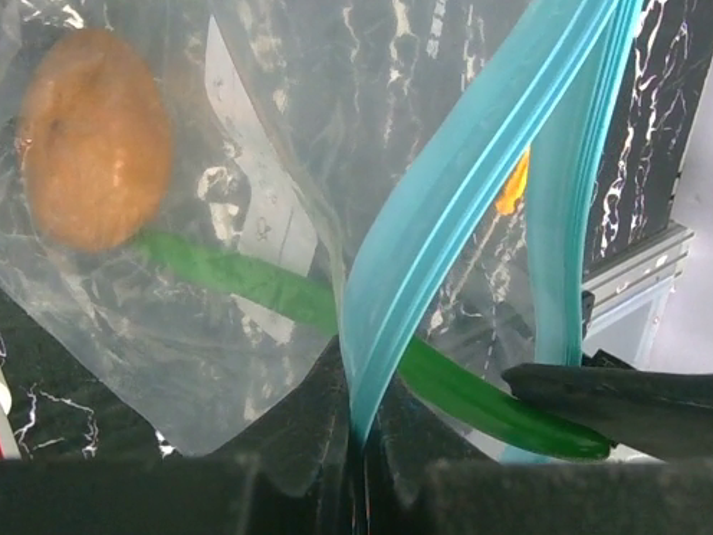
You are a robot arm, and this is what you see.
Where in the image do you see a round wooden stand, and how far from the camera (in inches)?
Not found
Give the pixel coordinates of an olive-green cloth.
No olive-green cloth in view
